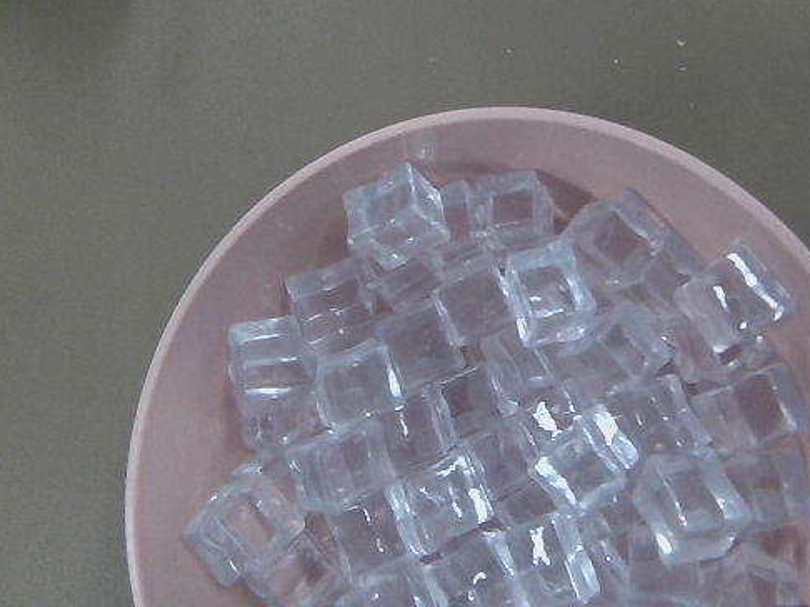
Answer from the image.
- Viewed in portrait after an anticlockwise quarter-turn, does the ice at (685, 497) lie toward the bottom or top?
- top
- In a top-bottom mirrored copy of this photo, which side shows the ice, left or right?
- right
